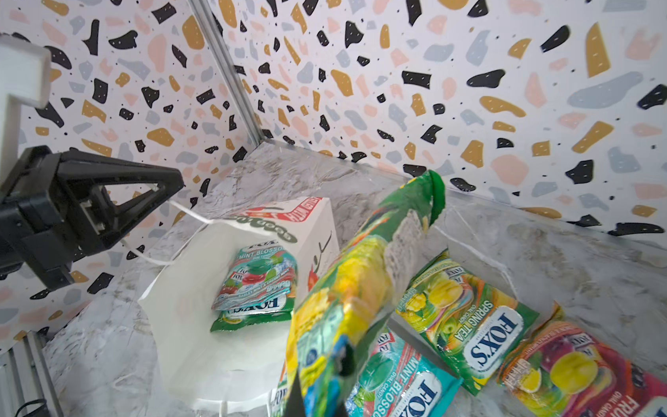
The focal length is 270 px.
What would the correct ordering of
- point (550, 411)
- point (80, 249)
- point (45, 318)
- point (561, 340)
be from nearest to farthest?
point (80, 249)
point (550, 411)
point (561, 340)
point (45, 318)

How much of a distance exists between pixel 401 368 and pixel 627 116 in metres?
0.417

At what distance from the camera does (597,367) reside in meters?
0.311

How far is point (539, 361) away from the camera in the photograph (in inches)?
12.80

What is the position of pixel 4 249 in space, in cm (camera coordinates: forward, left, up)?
(15.9, 21.9, -2.5)

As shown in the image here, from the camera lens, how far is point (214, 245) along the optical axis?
1.366 feet

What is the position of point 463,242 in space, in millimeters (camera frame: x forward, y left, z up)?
(485, -228, -57)

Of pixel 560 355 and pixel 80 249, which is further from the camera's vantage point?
pixel 560 355

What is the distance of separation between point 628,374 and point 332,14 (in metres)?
0.621

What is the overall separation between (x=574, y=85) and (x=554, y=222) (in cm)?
21.5

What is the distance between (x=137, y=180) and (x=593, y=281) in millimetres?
581

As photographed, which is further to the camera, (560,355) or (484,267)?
(484,267)

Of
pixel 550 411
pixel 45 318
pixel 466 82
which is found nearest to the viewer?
pixel 550 411

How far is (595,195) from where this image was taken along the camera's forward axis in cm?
44.6

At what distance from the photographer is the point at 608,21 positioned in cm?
32.6

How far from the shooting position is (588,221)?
0.478m

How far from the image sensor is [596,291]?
398mm

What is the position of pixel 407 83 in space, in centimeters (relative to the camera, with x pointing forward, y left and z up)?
(50.0, -13.2, 21.1)

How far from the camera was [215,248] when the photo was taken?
16.42 inches

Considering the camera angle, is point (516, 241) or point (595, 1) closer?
point (595, 1)

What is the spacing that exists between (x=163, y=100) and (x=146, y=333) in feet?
1.672

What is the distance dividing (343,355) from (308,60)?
622mm

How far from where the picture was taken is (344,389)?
0.066 meters
